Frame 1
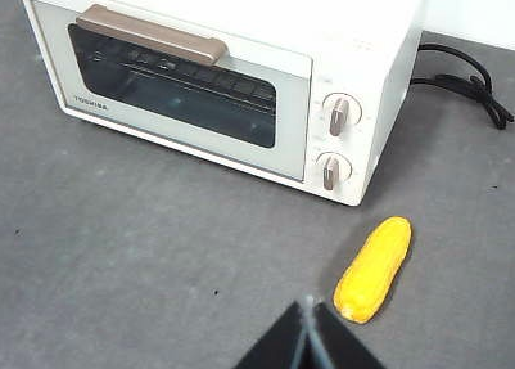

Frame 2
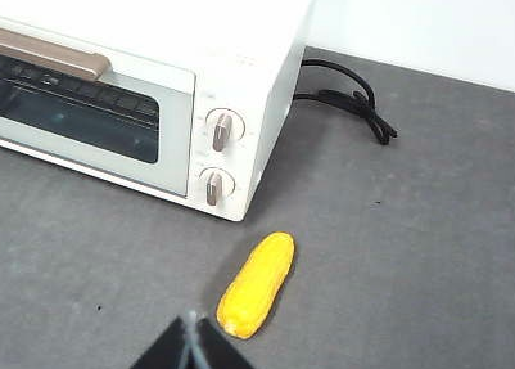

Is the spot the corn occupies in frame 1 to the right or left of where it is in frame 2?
Right
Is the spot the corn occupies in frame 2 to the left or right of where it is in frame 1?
Left
